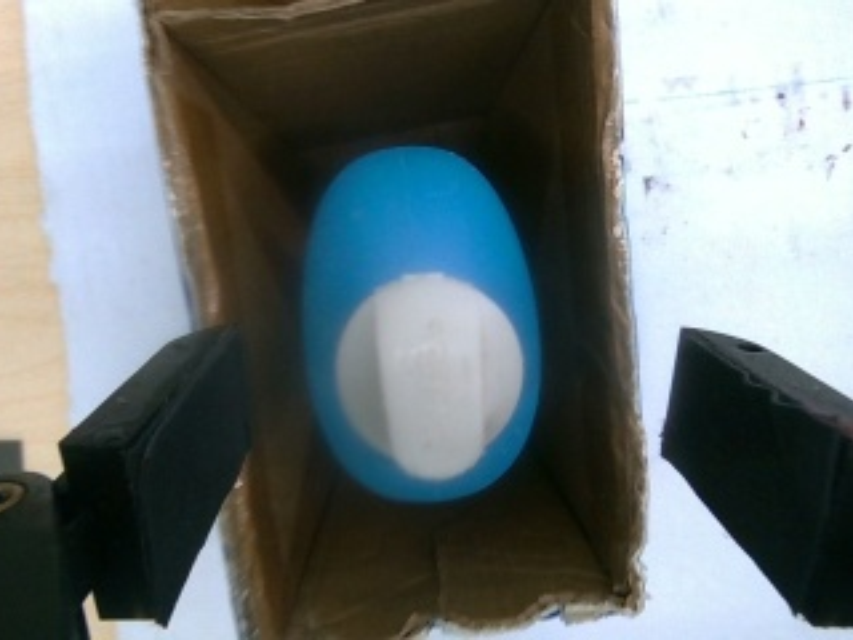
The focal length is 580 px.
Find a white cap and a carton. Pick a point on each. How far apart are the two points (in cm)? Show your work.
White cap: at (430, 350), depth ≈ 9.8 cm
Carton: at (299, 84), depth ≈ 17.2 cm
Gap in the image plane ≈ 8.3 cm
Depth gap = 17.2 - 9.8 = 7.4 cm
Distance = √(gap in the image plane² + depth gap²) = √(8.3² + 7.4²) = 11.1 cm
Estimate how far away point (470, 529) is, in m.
0.175
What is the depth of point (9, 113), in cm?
29.6
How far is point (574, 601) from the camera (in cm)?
13.7
